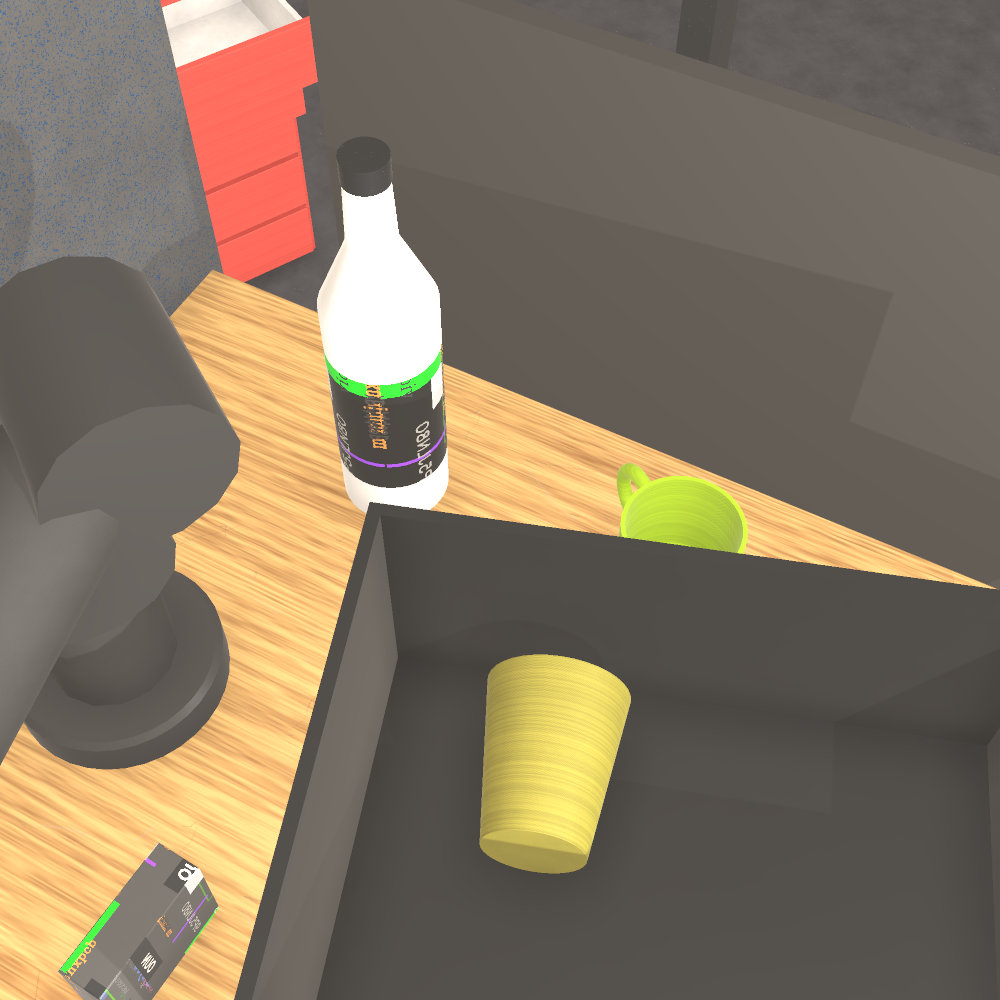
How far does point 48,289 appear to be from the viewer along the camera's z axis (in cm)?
68.0

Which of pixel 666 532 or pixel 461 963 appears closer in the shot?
pixel 461 963

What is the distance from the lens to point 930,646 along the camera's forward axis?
782mm

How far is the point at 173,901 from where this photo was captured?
743mm

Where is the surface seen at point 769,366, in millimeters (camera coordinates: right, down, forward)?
(234, -116, 1181)

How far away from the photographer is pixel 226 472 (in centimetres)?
70.3

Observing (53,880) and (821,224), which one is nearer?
(53,880)

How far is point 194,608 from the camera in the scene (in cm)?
88.7

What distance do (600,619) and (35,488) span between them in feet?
1.115

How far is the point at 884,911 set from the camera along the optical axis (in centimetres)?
80.5

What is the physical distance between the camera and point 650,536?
944 millimetres

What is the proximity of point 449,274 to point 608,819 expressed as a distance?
629 millimetres

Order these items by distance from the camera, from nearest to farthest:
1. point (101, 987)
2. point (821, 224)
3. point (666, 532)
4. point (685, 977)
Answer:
point (101, 987) < point (685, 977) < point (666, 532) < point (821, 224)

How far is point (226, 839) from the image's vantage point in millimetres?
833

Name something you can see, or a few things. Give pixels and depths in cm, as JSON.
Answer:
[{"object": "bottle", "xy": [383, 345], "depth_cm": 81.7}]

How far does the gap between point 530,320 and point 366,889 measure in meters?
0.636

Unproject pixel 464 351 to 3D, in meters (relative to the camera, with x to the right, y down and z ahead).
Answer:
(-0.036, -0.151, 1.379)

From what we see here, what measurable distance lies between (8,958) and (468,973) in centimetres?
26.9
